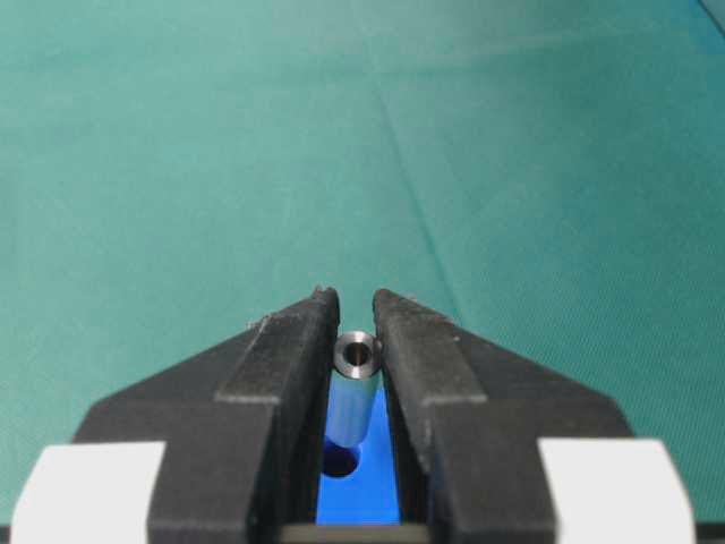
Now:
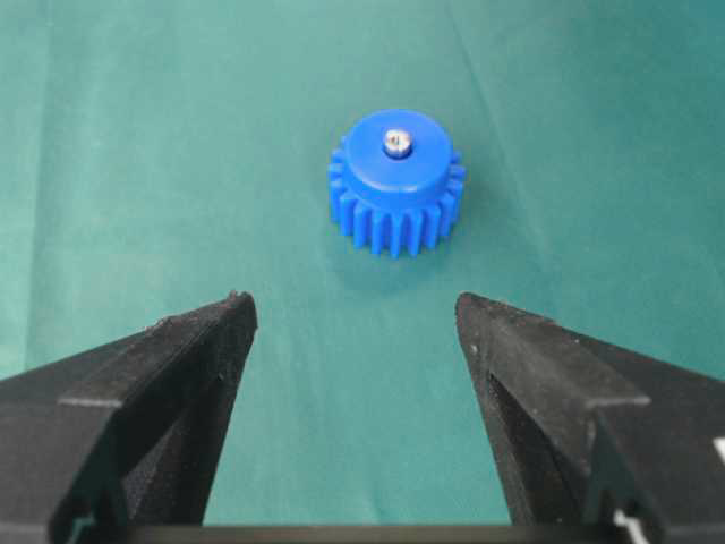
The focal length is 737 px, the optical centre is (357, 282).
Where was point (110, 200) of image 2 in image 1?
out of view
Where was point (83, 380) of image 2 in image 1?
on the gripper
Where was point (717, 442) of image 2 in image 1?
on the gripper
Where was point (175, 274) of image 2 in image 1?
out of view
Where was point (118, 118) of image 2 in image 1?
out of view
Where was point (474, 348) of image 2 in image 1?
on the gripper
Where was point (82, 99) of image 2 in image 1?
out of view
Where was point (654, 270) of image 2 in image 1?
out of view
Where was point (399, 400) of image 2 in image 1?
out of view
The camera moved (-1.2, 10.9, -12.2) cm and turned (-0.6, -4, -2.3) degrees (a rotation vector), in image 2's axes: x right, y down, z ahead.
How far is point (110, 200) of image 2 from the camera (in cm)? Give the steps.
Same point in image 1: out of view, so can't triangulate
Depth by eye ≈ 37.4 cm
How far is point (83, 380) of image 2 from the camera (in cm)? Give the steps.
Same point in image 1: it moves with the camera, so can't triangulate
Depth by eye ≈ 9.7 cm
